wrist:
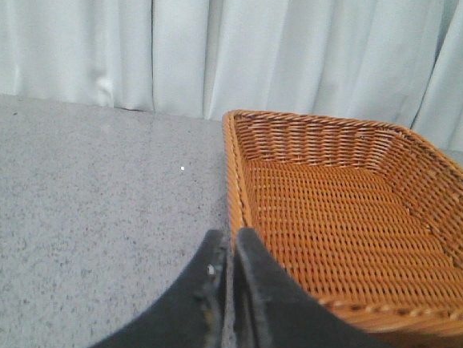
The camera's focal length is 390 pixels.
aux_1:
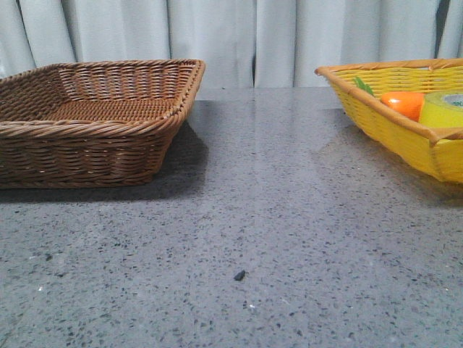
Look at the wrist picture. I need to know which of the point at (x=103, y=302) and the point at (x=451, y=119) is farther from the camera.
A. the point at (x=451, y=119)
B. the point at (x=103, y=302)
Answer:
A
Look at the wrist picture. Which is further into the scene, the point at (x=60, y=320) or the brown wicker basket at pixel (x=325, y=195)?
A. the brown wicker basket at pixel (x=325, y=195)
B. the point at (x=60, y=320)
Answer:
A
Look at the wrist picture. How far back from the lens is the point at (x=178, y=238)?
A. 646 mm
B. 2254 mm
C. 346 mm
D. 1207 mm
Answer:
C
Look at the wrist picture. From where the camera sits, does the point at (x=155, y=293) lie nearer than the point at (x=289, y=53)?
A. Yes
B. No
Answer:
A
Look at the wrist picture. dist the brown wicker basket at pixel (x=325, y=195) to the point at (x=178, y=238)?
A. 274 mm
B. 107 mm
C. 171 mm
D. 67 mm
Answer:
C
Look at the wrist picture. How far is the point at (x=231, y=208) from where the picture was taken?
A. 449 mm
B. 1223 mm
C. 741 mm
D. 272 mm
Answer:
D
